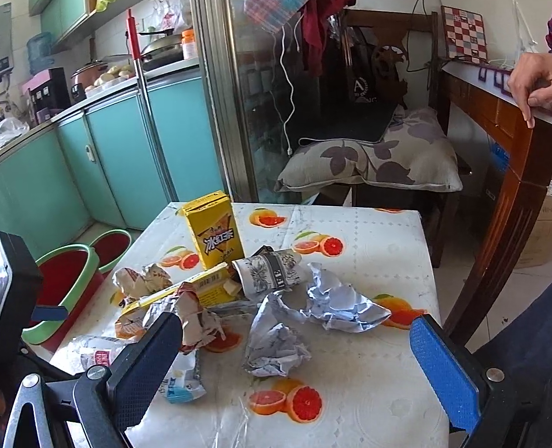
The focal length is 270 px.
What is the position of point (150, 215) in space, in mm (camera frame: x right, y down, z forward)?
(-594, -45, 1204)

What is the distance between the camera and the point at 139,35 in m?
1.187

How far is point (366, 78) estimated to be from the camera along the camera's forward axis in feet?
3.115

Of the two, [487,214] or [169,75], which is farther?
[487,214]

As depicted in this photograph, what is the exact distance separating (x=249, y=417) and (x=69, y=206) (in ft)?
5.590

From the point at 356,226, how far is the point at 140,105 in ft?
2.876

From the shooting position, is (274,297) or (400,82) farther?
(400,82)

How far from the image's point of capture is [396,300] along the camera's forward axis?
321mm

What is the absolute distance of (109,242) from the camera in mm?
939

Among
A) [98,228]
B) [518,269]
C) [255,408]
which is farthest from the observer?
[98,228]

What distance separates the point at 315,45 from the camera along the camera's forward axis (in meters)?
0.676

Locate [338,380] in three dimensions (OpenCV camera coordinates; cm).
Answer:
(6.4, 16.5, 24.9)

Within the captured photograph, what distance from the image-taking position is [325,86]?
1010mm

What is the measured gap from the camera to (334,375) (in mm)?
255

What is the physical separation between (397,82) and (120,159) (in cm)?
121.6

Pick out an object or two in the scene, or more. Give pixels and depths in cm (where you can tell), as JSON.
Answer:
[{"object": "cushioned chair", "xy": [372, 159], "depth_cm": 66.1}, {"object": "crumpled grey-blue paper", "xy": [274, 345], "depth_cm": 25.4}, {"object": "bottle", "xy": [92, 349], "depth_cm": 23.7}, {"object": "wooden table", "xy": [527, 150]}]

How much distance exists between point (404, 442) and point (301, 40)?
998 millimetres

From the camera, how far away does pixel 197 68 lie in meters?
0.704
